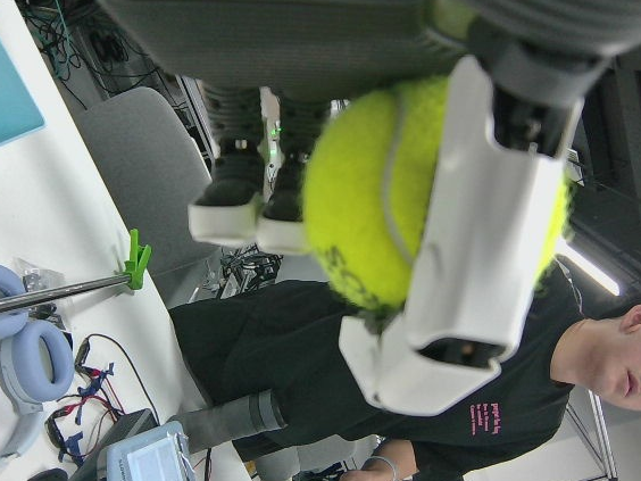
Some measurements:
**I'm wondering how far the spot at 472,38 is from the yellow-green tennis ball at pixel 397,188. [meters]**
0.044

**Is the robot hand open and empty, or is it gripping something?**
The hand appears closed around a tennis ball.

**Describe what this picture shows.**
A sideways view of a robot hand with white and black fingers holding a tennis ball in a cluttered lab, with a person in a black T-shirt behind it and a white table with headphones, wires and a green clip to the left.

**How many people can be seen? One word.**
One

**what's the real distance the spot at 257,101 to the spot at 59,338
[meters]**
0.613

